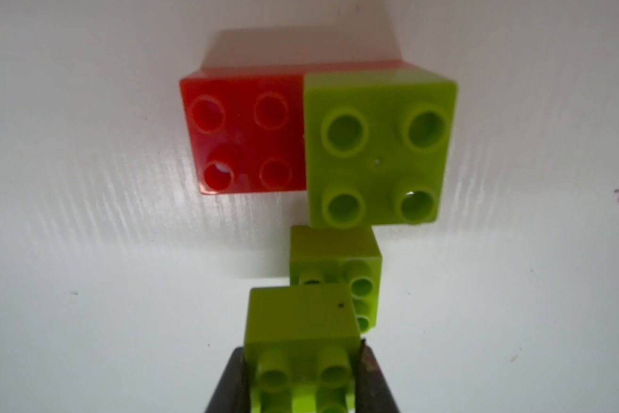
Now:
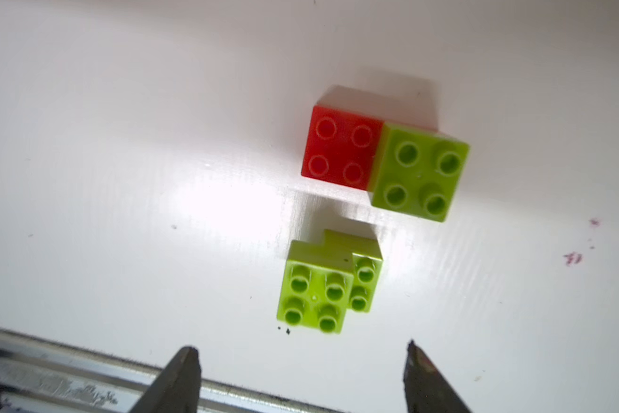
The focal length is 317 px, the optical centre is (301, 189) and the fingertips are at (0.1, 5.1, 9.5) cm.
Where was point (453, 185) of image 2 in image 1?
[440, 163]
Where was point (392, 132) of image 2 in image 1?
[312, 98]
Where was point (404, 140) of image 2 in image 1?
[334, 109]
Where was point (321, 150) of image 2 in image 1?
[213, 152]
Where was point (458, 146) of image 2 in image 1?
[436, 90]
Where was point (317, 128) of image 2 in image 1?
[194, 117]
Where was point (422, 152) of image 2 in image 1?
[371, 122]
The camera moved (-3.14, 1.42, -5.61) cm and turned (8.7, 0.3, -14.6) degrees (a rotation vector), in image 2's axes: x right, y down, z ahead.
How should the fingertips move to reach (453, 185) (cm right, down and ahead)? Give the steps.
Same point in image 1: (440, 163)
Lens distortion: small
Corrected for the turn = (440, 163) rotated by (-8.7, -0.3, 14.6) degrees = (435, 247)
Parallax in y = 247 - 185 = 62 px
Pixels from centre = 247 - 189 = 58 px
Depth = (focal length * move down - pixels from centre * move ahead) / parallax = (317 * 1.42 - 58 * (-5.61)) / 62 = (450.14 - (-325.38)) / 62 = 775.52 / 62 = 12.5 cm
Right of the camera = (x - centre x) * depth / focal length = (453 - 301) * 12.5 / 317 = 6.0 cm
Down from the camera = (y - centre y) * depth / focal length = (185 - 189) * 12.5 / 317 = -0.2 cm
From the fingertips = (right, down, depth) - fingertips = (6.0, -0.2, 12.5) - (0.1, 5.1, 9.5) = (5.9, -5.3, 3.0) cm
Between the fingers? no
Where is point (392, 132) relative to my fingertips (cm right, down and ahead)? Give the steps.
Same point in image 1: (312, 98)
Lens distortion: small
Corrected for the turn = (312, 98) rotated by (-8.7, -0.3, 14.6) degrees = (326, 153)
Parallax in x = 326 - 392 = -66 px
Pixels from centre = 326 - 301 = 25 px
Depth = (focal length * move right - pixels from centre * move ahead) / parallax = (317 * (-3.14) - 25 * (-5.61)) / (-66) = (-995.38 - (-140.25)) / (-66) = -855.13 / (-66) = 13.0 cm
Right of the camera ≈ 3.7 cm
Down from the camera ≈ -2.1 cm
From the fingertips = (right, down, depth) - fingertips = (3.7, -2.1, 13.0) - (0.1, 5.1, 9.5) = (3.6, -7.2, 3.5) cm
Between the fingers? no
